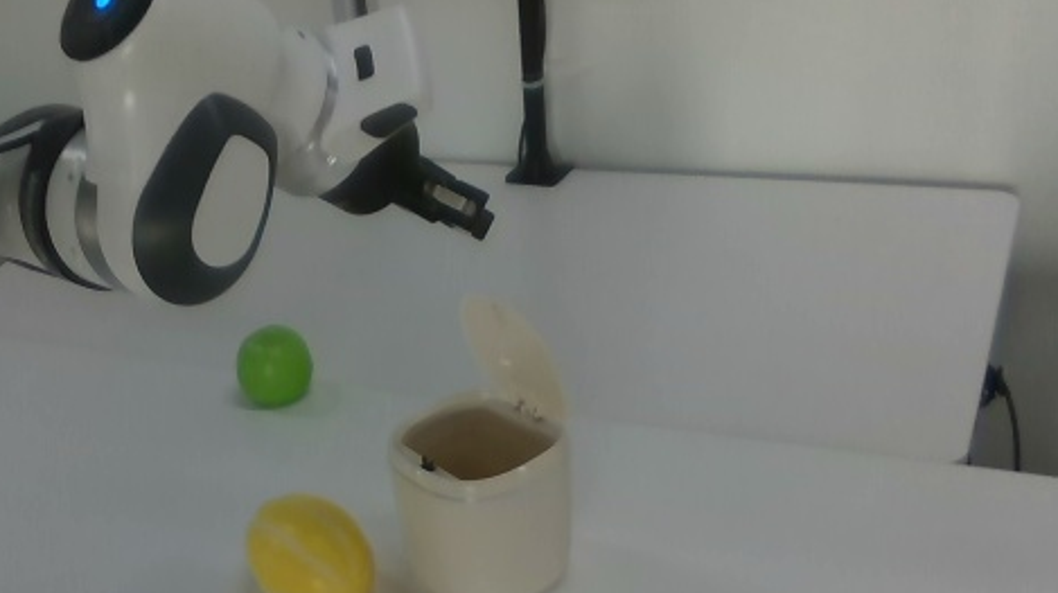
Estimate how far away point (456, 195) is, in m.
0.876
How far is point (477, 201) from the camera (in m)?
0.875
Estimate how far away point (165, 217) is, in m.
0.712
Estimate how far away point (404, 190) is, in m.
0.862
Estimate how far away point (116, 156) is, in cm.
71.3
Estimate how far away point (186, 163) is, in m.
0.711
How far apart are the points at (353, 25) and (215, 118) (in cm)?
13.0
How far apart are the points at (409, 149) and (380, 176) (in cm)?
2.7
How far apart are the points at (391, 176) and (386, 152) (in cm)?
1.8
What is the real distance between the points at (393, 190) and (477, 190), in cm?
5.6
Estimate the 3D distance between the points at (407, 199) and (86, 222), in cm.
24.2
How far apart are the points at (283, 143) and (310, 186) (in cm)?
4.8
